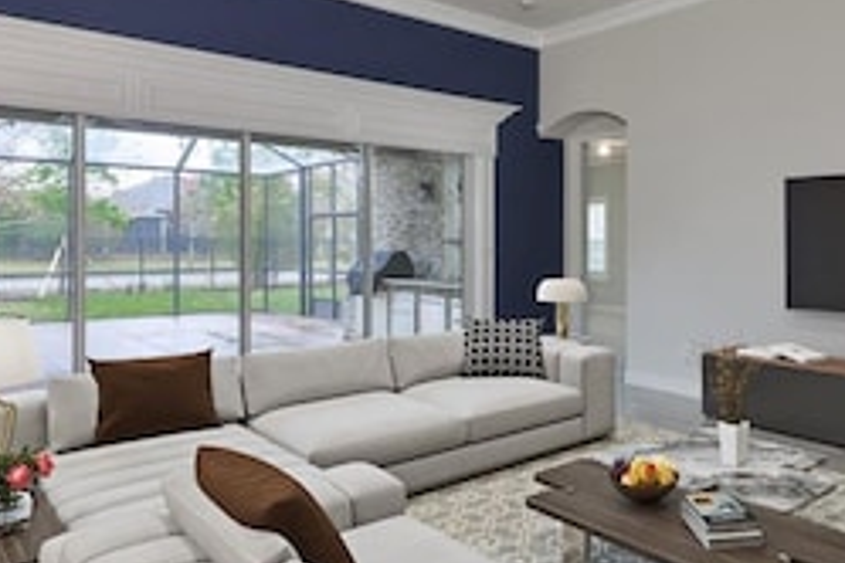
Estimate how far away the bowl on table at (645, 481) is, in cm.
268.6
